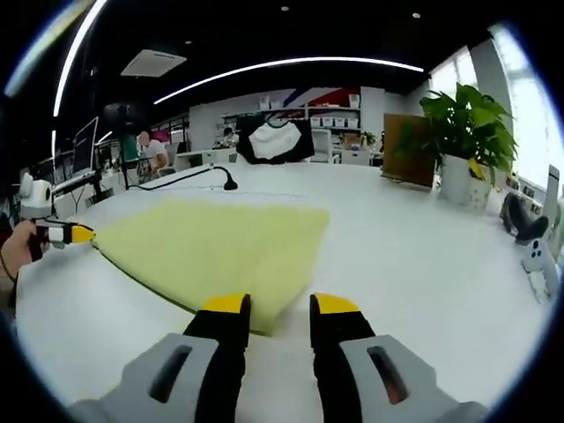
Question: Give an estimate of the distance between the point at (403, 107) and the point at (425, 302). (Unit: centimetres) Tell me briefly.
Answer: The 3D distance between the point at (403, 107) and the point at (425, 302) comes to 555.5 centimetres.

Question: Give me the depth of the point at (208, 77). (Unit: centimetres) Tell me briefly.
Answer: Relative to the camera, the point at (208, 77) sits at a depth of 329.2 centimetres.

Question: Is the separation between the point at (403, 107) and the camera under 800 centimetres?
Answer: yes

